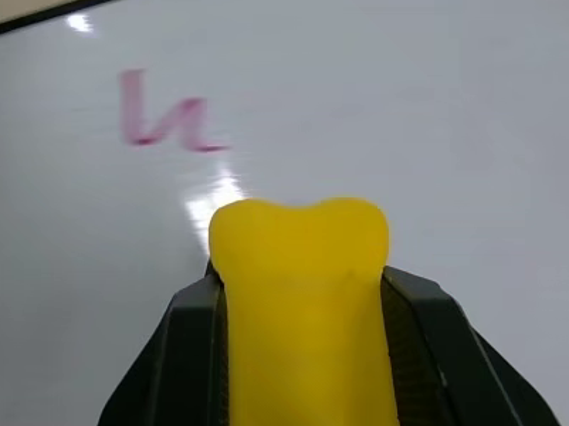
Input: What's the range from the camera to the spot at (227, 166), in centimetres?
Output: Roughly 13.3 centimetres.
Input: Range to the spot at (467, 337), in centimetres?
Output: Roughly 7.4 centimetres.
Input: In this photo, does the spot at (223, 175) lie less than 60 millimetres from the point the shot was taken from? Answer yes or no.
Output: No.
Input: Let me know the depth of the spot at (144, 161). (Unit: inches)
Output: Roughly 5.2 inches.
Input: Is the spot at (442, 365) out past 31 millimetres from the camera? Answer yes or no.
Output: Yes.
